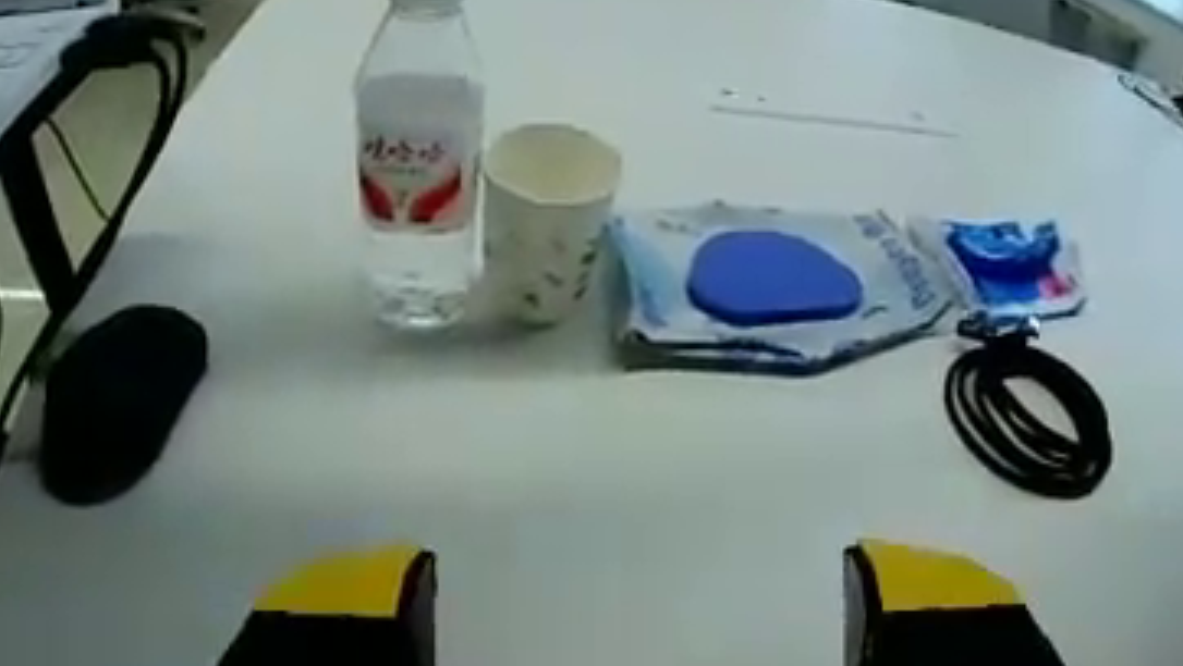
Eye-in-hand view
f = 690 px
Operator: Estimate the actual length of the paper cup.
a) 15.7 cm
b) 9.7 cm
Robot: b
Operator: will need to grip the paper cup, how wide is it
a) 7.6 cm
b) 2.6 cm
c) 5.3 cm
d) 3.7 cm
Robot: c
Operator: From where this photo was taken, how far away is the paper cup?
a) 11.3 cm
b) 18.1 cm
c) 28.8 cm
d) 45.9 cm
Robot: c
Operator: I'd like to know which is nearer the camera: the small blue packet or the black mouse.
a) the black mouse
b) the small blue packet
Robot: a
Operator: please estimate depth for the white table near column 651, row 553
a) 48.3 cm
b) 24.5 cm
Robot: b
